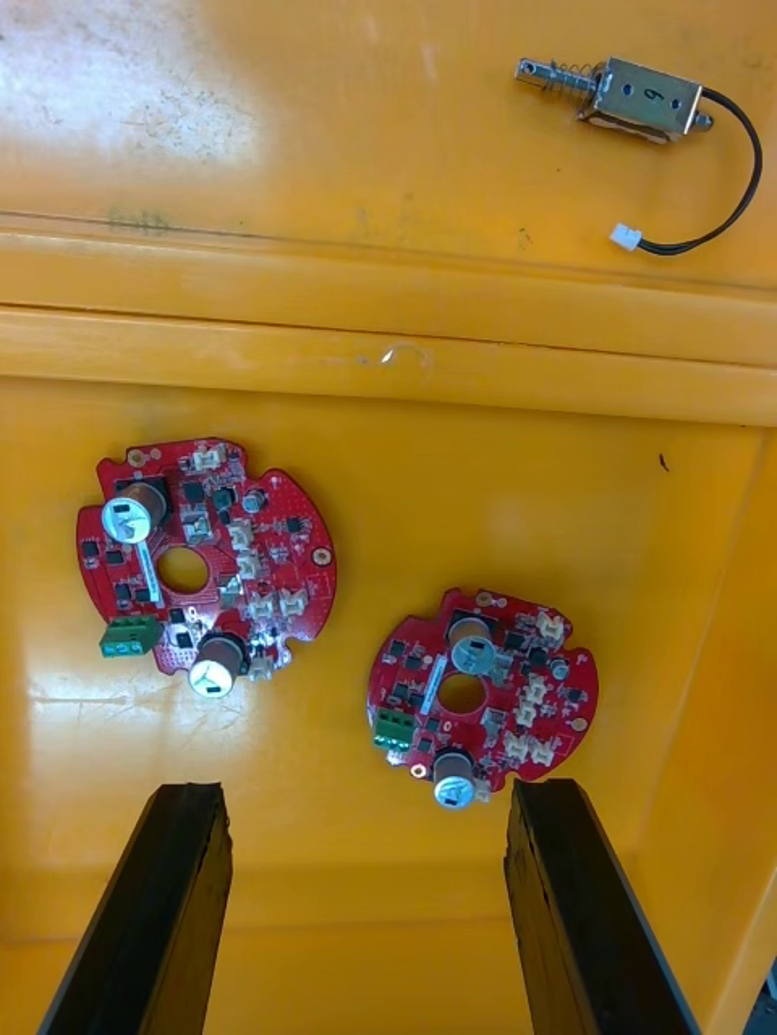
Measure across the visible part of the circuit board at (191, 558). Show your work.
Actual span ≈ 9.0 cm
Opposite edges: (78, 558), (334, 558)
Span in the image = 334 - 78 = 256 px
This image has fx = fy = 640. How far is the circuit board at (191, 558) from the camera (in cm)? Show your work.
Depth = focal length · actual span / span in the image = 640 · 9.0 / 256 = 22.5 cm
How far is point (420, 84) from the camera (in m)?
0.19
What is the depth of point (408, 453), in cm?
22.5
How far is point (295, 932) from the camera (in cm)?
30.5
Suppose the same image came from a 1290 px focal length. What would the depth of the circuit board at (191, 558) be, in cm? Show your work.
Depth = focal length · actual span / span in the image = 1290 · 9.0 / 256 = 45.4 cm
